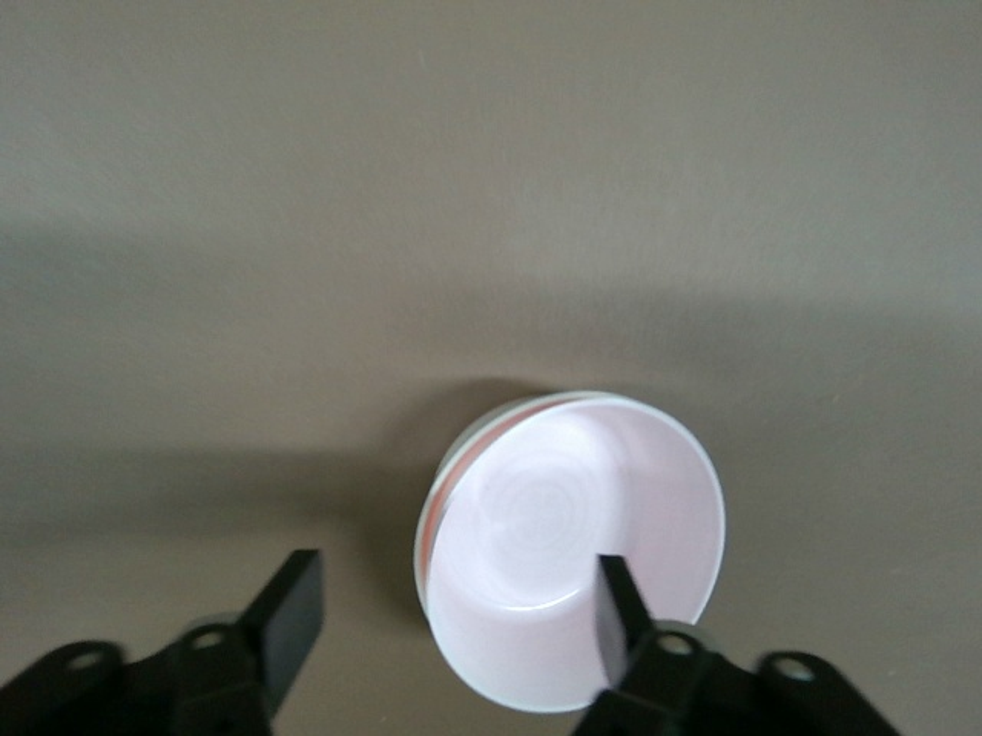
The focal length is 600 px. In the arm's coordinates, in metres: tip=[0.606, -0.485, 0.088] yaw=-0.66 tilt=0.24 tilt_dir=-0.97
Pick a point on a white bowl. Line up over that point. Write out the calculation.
White bowl: at (462, 462)
Going straight down, the gripper lands at: (437, 536)
Error right in the image ~ 0.011 m
Error up in the image ~ 0.022 m
Image right, in the arm's axes = (cos(yaw), sin(yaw)) = (cos(-0.66), sin(-0.66)) = (0.790, -0.613)
Image up, in the arm's axes = (-sin(yaw), cos(yaw)) = (0.613, 0.790)
Move = error right * image right + error up * image up = 0.011 * (0.790, -0.613) + 0.022 * (0.613, 0.790) = (0.022, 0.011) m
Target = tip + move = (0.606, -0.485) + (0.022, 0.011) = (0.628, -0.474) m
Length of the move = sqrt(0.022**2 + 0.011**2) = 0.025 m
Already lined up (within 0.02 m)? 0.025 >= 0.02, so no
